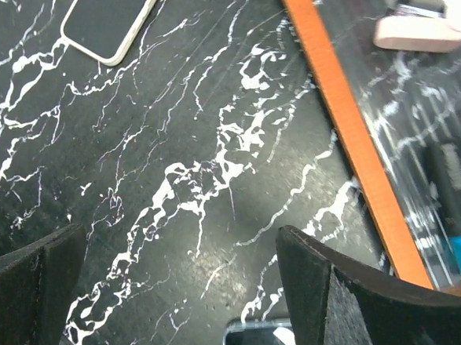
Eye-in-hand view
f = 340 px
Q1. How far is the phone at column 102, row 23 laterally from where the fingertips are?
A1. Something like 8.4 cm left.

Q2. How far should I advance the hand so its fingertips are level with the phone at column 102, row 23?
A2. Roughly 26.8 cm ahead of the tips.

